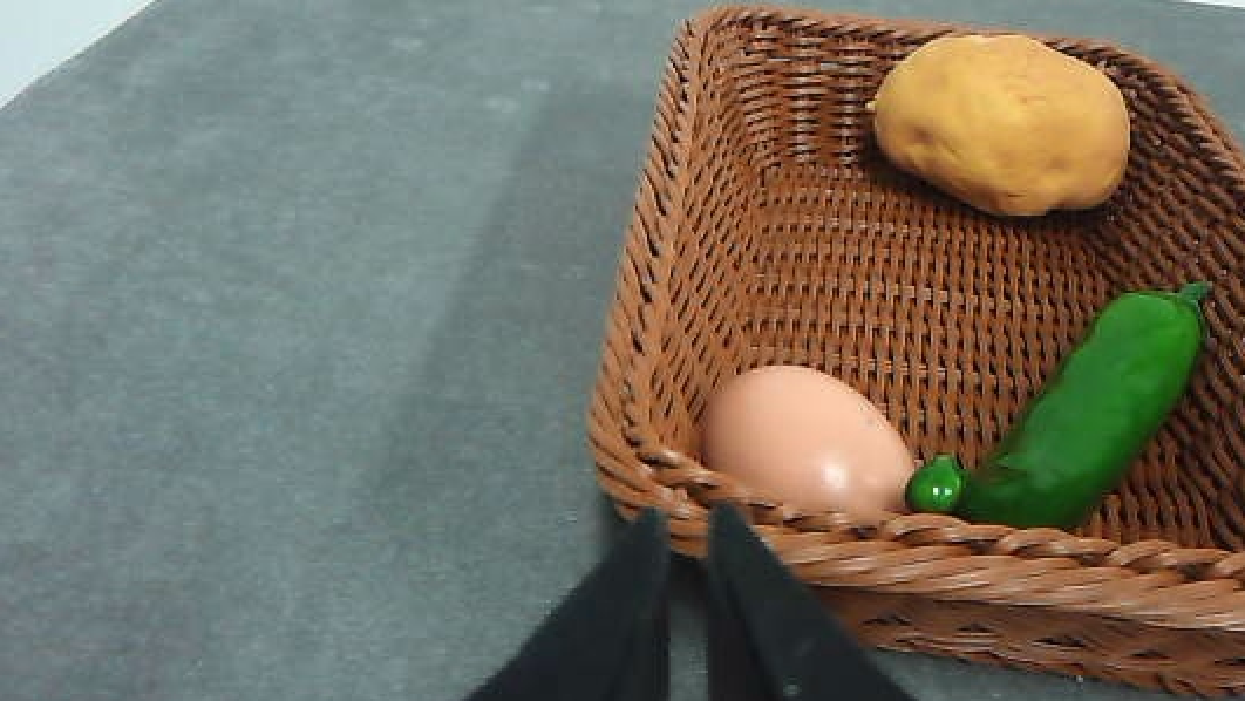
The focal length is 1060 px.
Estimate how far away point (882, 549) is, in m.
0.198
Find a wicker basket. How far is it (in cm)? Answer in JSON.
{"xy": [695, 167], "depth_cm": 32.7}
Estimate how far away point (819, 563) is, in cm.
19.6
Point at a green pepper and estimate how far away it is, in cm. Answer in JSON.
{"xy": [1086, 404], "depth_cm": 27.7}
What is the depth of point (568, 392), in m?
0.317
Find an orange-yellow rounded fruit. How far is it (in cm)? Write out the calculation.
Position in the image: (999, 125)
Edge pixels: (891, 69), (1122, 178)
Apparent size = √((1122 - 891)² + (178 - 69)²) = 255 px
Actual size ≈ 9.2 cm
Depth = focal length × actual size / apparent size = 1060 × 9.2 / 255 = 38.2 cm
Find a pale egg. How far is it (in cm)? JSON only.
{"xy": [810, 444], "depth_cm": 24.0}
